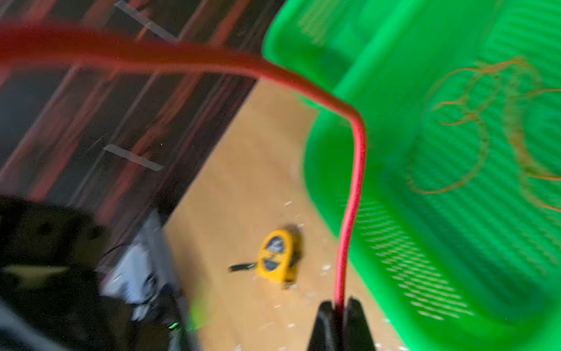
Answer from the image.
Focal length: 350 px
Input: How far back from the lens is the spot at column 522, row 7 (centimeters)? No need to be exact. Reply in plain English.
Output: The range from the camera to the spot at column 522, row 7 is 32 cm.
Input: So how far is the spot at column 218, row 226 from the spot at column 522, row 7 (centimeters)? No need to be exact. Reply in plain English.
Output: distance from the spot at column 218, row 226 to the spot at column 522, row 7 is roughly 53 cm
Input: the spot at column 244, row 218 or the spot at column 480, row 123 nearer to camera
Reply in plain English.
Output: When the spot at column 244, row 218 and the spot at column 480, row 123 are compared by distance to the camera, the closer is the spot at column 480, row 123.
Input: Guess how far the spot at column 425, row 10 is from the lens. [centimeters] No need to be exact. Reply in plain English.
Output: The distance between the lens and the spot at column 425, row 10 is 31 cm.
Input: Camera-to-spot at column 531, row 6 range (centimeters)? No need to be exact. Reply in plain English.
Output: The depth of the spot at column 531, row 6 is 31 cm.
Input: Which of the spot at column 218, row 226 and the spot at column 331, row 349 is the camera farther from? Reply in plain English.
Output: Of the spot at column 218, row 226 and the spot at column 331, row 349, the camera is farther from the spot at column 218, row 226.
